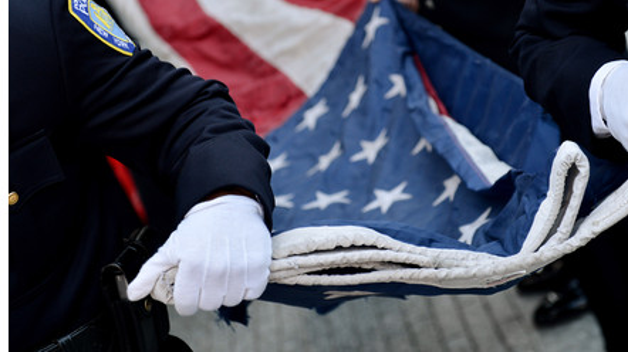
(1) In the real world, how wide is the white glove at (209, 259)? Answer in a sentence.
Solution: Edge to edge, the white glove at (209, 259) spans 11 cm.
(2) Give me the range from the camera to the folded american flag at (354, 107). Answer in a sentence.
Solution: The photo places the folded american flag at (354, 107) at a depth of 214 cm.
(3) Find the distance between the white glove at (209, 259) and the folded american flag at (354, 107). Answer in a sentence.
Solution: Taking depth into account, the white glove at (209, 259) and the folded american flag at (354, 107) are 80 cm apart.
